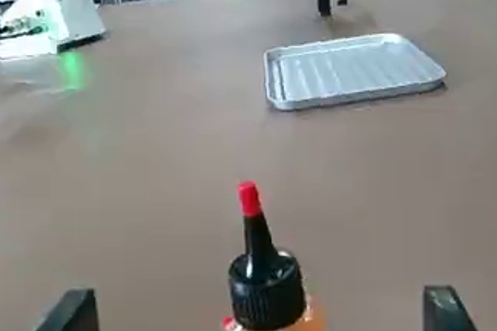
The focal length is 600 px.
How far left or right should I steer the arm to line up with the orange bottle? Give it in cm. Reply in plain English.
Best guess: 0.2 cm right.
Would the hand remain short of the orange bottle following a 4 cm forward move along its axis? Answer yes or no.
No
